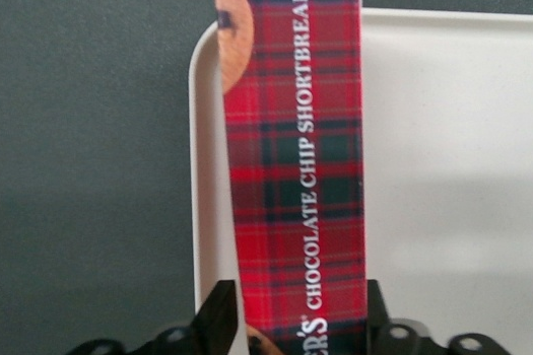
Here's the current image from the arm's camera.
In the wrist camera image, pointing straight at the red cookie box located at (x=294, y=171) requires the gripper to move up.
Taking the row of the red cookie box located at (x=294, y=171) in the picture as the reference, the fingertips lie below it.
